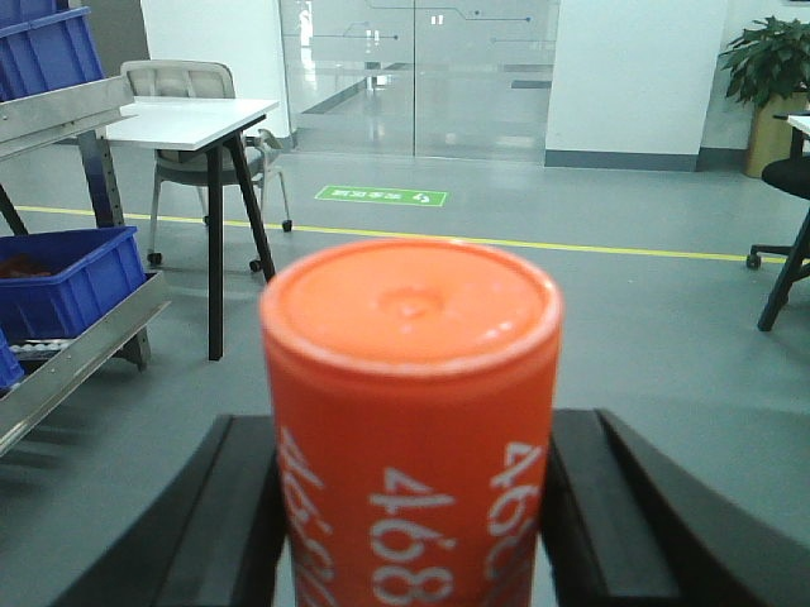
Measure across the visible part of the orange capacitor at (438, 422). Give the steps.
True span ~ 3.7 cm
Edges: (275, 422), (551, 422)
Apparent span = 551 - 275 = 276 px
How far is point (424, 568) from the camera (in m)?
0.081
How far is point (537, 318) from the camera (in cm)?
8.1
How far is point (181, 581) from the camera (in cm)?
6.9
